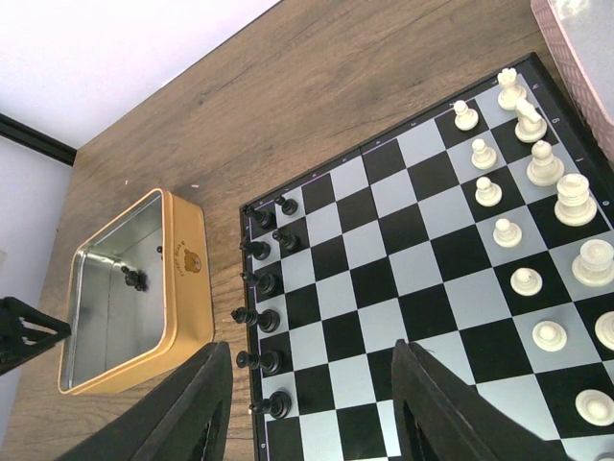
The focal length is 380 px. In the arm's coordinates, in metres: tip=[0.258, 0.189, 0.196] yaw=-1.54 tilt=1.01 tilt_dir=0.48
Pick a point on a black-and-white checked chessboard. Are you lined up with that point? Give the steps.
Black-and-white checked chessboard: at (397, 259)
Going straight down, the gripper lands at: (471, 387)
Offset right in the picture ≈ -0.036 m
Offset up in the picture ≈ 0.085 m
Picture right, in the arm's axes = (cos(yaw), sin(yaw)) = (cos(-1.54), sin(-1.54)) = (0.031, -1.000)
Picture up, in the arm's axes = (-sin(yaw), cos(yaw)) = (1.000, 0.031)
Move = offset right × picture right + offset up × picture up = -0.036 × (0.031, -1.000) + 0.085 × (1.000, 0.031) = (0.084, 0.039) m
New position = tip + move = (0.258, 0.189) + (0.084, 0.039) = (0.342, 0.228) m
Length of the move = √(0.084² + 0.039²) = 0.093 m
Lined up (within 0.02 m)? 0.093 ≥ 0.02, so no
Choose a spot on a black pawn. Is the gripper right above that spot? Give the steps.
Black pawn: at (278, 405)
Going straight down, the gripper lands at: (471, 387)
Offset right in the picture ≈ -0.136 m
Offset up in the picture ≈ -0.011 m
Picture right, in the arm's axes = (cos(yaw), sin(yaw)) = (cos(-1.54), sin(-1.54)) = (0.031, -1.000)
Picture up, in the arm's axes = (-sin(yaw), cos(yaw)) = (1.000, 0.031)
Move = offset right × picture right + offset up × picture up = -0.136 × (0.031, -1.000) + (-0.011) × (1.000, 0.031) = (-0.015, 0.136) m
New position = tip + move = (0.258, 0.189) + (-0.015, 0.136) = (0.243, 0.325) m
Length of the move = √((-0.015)² + 0.136²) = 0.137 m
Lined up (within 0.02 m)? 0.137 ≥ 0.02, so no
